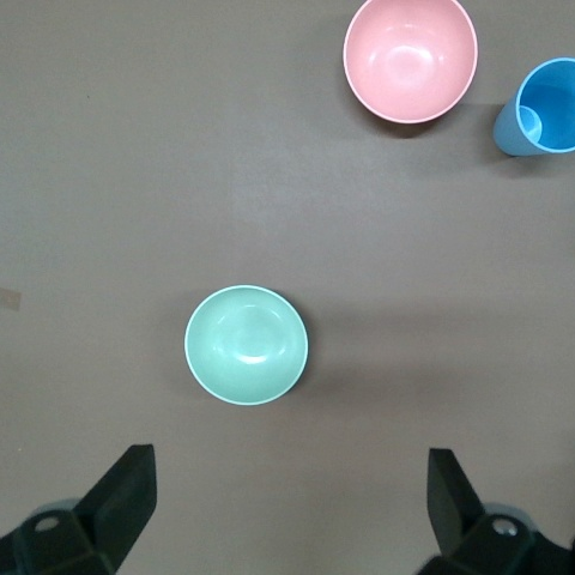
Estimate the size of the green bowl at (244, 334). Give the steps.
Actual span ≈ 13.8 cm
Edge pixels: (185, 345), (307, 345)
Span in pixels = 307 - 185 = 122 px
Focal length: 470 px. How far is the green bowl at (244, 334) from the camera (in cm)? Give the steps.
Depth = focal length · actual span / span in pixels = 470 · 13.8 / 122 = 53.2 cm
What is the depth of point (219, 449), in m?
0.582
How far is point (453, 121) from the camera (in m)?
0.527
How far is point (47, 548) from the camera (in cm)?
9.7
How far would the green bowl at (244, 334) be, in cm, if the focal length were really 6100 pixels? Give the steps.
Depth = focal length · actual span / span in pixels = 6100 · 13.8 / 122 = 690.0 cm
